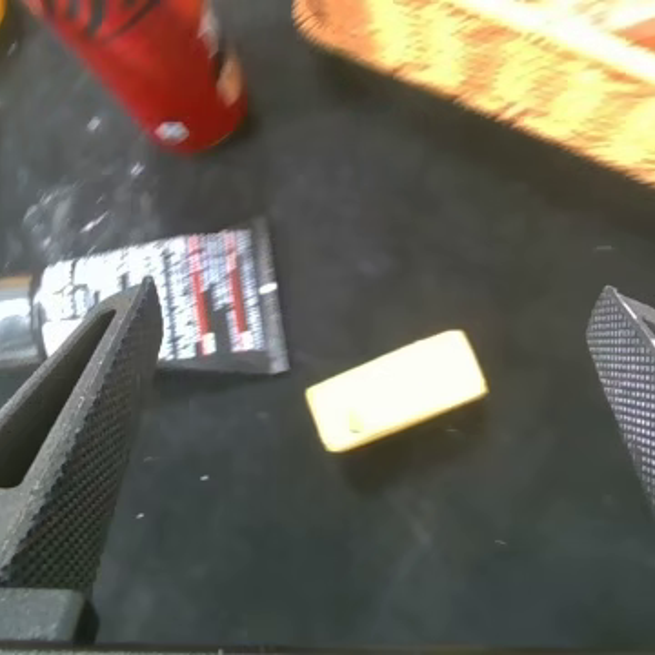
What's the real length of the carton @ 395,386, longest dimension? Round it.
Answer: Maybe 7 cm.
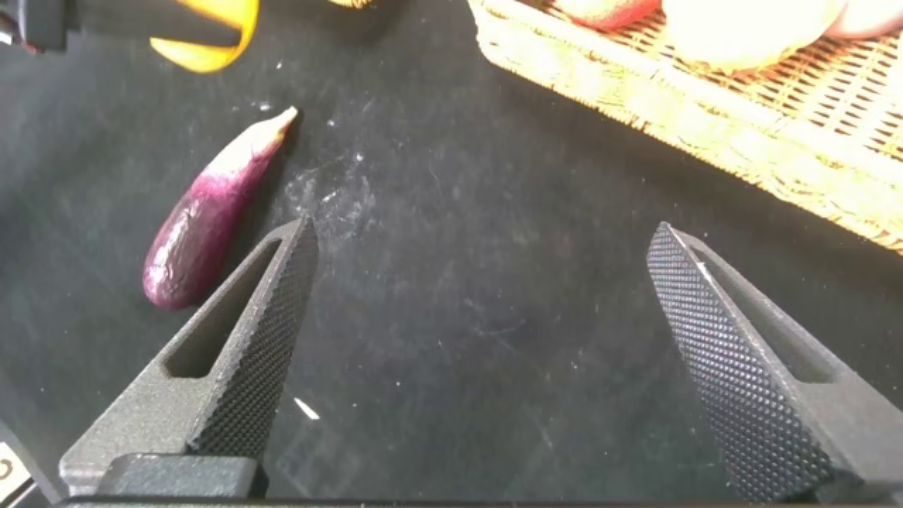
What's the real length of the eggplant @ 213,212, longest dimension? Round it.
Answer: Maybe 15 cm.
